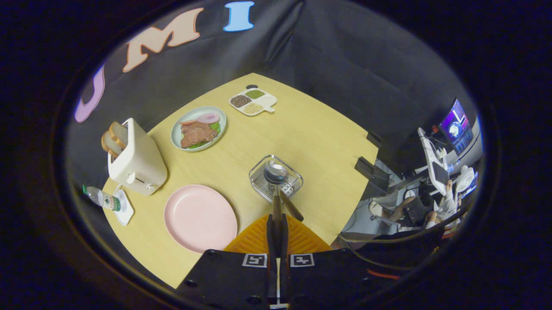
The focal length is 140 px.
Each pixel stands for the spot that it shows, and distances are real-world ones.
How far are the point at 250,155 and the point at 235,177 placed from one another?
0.086 metres

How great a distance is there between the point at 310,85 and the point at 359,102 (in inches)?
12.99

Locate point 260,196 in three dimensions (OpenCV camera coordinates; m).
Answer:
(-0.049, 0.102, 0.344)

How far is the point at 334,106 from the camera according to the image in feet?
2.676

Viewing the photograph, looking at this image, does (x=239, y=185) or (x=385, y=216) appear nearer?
(x=239, y=185)

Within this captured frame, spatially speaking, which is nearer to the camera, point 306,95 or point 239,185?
point 239,185

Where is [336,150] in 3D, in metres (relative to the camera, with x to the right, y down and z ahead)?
(0.190, -0.040, 0.443)

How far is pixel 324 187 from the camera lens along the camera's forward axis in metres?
0.373

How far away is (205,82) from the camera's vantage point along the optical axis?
49.7 centimetres

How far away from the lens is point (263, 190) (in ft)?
1.062

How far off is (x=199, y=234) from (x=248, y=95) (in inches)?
22.21

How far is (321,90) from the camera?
0.757m

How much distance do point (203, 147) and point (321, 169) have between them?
1.132 ft

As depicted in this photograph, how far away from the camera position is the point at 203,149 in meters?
0.381

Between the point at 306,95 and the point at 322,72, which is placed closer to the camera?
the point at 306,95

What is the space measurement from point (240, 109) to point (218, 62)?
34.6 centimetres

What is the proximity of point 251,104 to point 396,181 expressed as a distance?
1619 mm

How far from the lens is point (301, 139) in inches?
17.55

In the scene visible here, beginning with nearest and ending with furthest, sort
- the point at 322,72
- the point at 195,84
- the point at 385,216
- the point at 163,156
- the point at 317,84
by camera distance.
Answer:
the point at 163,156 → the point at 195,84 → the point at 322,72 → the point at 317,84 → the point at 385,216

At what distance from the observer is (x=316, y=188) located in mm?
371

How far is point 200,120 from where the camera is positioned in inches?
15.70

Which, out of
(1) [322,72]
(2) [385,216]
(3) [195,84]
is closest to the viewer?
(3) [195,84]

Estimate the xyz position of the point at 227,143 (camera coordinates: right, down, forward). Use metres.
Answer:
(-0.157, -0.060, 0.404)
